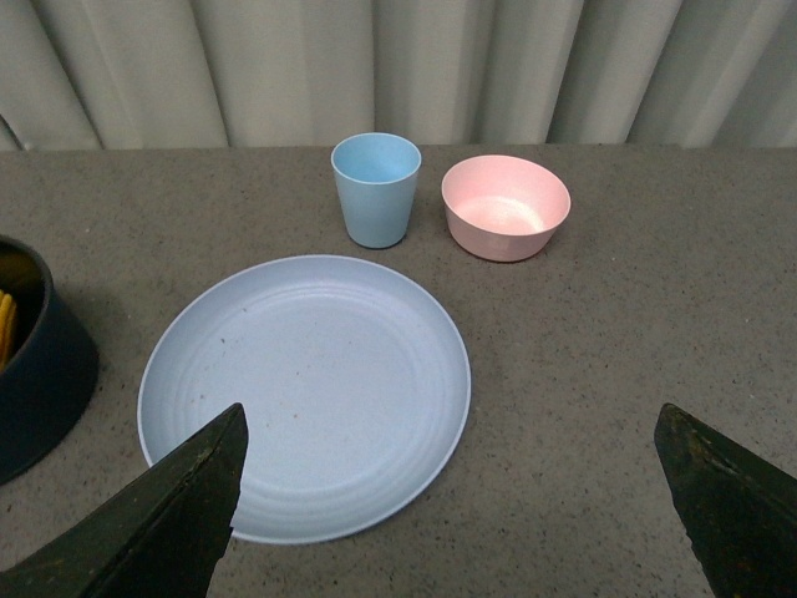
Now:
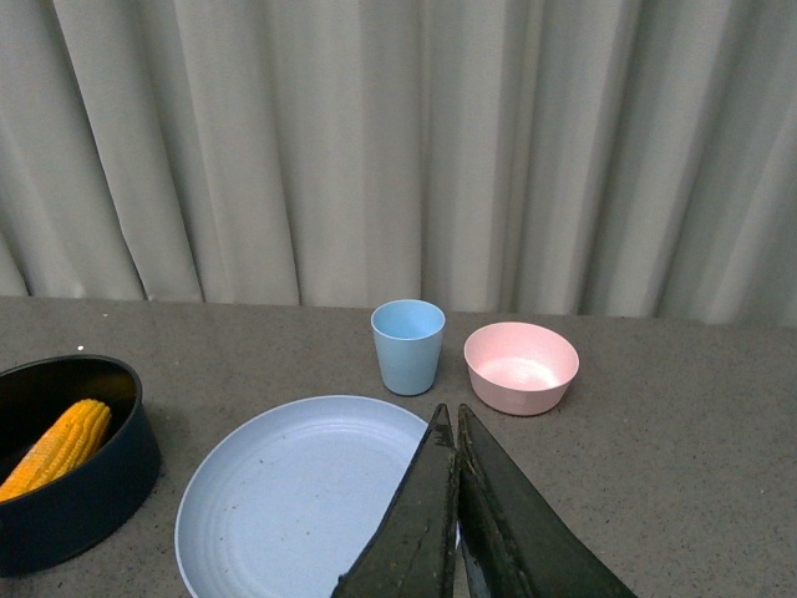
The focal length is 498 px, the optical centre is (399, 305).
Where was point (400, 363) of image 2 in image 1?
[369, 211]
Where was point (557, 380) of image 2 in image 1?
[543, 221]
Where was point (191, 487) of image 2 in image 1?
[146, 383]
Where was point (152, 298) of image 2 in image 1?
[30, 147]
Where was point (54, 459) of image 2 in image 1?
out of view
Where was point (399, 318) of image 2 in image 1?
[364, 157]
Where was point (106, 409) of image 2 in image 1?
[7, 298]
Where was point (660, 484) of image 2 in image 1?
[654, 322]
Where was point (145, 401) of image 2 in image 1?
[57, 282]
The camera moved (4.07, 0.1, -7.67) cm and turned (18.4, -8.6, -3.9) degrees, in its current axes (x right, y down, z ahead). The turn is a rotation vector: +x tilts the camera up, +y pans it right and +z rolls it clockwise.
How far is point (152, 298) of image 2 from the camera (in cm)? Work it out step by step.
Match in image 1: (30, 147)
Lens distortion: small
Without the rotation = (30, 147) rotated by (-18.4, 8.6, 3.9) degrees = (154, 299)
Disparity in x = 154 - 152 = 2 px, too small to triangulate
Depth ≈ 72.7 cm
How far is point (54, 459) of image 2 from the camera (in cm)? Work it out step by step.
Match in image 1: out of view, so can't triangulate
Depth ≈ 41.0 cm
